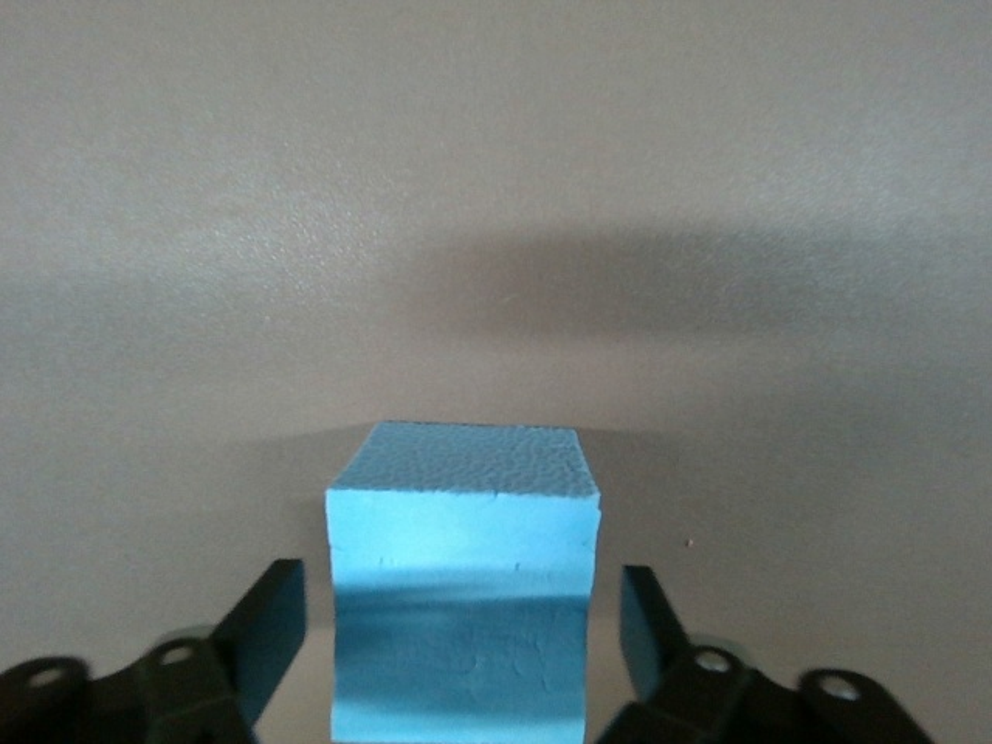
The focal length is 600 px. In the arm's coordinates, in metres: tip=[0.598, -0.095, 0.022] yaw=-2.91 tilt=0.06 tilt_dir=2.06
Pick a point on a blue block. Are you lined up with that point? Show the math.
Blue block: pixel (462, 574)
Going straight down, the gripper lands at: (463, 605)
Error right in the picture ≈ 0.003 m
Error up in the picture ≈ 0.028 m
Picture right, in the arm's axes = (cos(yaw), sin(yaw)) = (cos(-2.91), sin(-2.91)) = (-0.973, -0.230)
Picture up, in the arm's axes = (-sin(yaw), cos(yaw)) = (0.230, -0.973)
Move = error right × picture right + error up × picture up = 0.003 × (-0.973, -0.230) + 0.028 × (0.230, -0.973) = (0.004, -0.028) m
New position = tip + move = (0.598, -0.095) + (0.004, -0.028) = (0.602, -0.123) m
Distance to move = √(0.004² + (-0.028)²) = 0.028 m
Lined up (within 0.02 m)? 0.028 ≥ 0.02, so no
